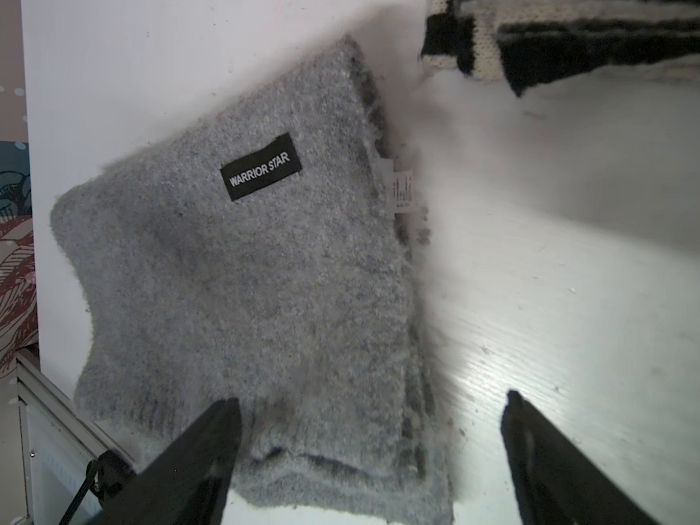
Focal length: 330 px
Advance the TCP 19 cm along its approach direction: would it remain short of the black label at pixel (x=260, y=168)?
No.
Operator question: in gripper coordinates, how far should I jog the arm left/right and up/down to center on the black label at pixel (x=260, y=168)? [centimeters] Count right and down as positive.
[-5.4, -4.0]
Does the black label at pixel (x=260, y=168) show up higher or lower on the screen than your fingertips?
Higher.
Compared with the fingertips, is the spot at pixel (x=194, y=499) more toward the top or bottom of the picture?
Bottom.
